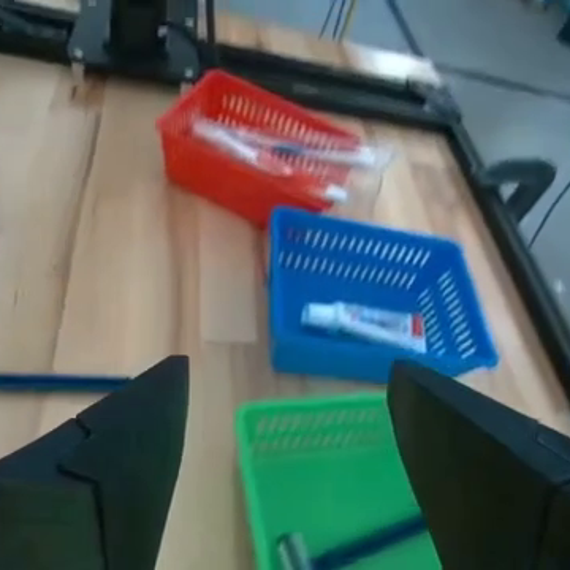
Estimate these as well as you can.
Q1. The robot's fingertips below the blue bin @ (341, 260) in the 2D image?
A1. yes

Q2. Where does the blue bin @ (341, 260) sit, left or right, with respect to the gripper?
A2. right

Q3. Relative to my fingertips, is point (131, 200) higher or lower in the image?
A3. higher

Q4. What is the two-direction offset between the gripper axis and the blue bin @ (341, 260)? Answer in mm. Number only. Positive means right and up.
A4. 60, -65

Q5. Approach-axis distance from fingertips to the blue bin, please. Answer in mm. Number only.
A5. 289

